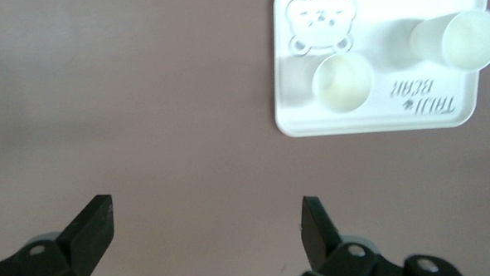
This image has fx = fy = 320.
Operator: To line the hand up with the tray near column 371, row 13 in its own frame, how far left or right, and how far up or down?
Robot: right: 8.5 inches and up: 5.8 inches
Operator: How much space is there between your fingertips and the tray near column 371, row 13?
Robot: 16.0 inches
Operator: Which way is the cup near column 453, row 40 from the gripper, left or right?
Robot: right
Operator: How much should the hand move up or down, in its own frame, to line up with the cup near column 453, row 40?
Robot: up: 4.2 inches
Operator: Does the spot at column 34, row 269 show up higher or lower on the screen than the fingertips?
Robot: lower
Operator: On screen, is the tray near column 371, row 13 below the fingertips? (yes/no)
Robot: no
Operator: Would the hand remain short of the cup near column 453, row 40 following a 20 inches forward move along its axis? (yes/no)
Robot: no
